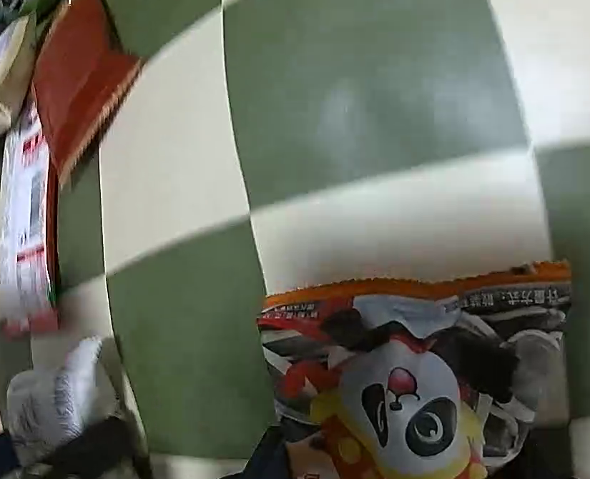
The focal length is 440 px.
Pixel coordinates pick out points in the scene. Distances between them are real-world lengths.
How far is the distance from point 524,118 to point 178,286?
0.119 m

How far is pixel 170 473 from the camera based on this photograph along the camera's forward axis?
155 millimetres

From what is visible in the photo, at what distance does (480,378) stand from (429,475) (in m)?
0.026

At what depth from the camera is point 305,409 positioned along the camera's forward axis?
0.105 meters

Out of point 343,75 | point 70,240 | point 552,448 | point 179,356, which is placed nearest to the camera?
point 552,448

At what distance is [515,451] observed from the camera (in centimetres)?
8.2

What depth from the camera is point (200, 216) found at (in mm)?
145

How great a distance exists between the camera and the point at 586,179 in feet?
0.298

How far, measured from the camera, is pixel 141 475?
16.3 cm

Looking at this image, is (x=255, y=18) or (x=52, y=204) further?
(x=52, y=204)

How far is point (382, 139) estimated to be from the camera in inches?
4.54

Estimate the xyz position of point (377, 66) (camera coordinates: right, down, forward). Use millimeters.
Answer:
(20, -48, 113)

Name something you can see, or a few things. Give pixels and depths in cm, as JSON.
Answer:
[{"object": "orange panda packet", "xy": [420, 452], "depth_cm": 8.9}]

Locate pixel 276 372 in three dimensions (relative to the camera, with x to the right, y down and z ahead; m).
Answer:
(-0.005, 0.033, 0.109)

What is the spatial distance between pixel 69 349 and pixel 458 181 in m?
0.179

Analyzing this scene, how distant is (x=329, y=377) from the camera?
10.3 cm

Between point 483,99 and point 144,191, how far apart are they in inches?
4.63

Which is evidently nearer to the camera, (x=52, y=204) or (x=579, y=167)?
(x=579, y=167)
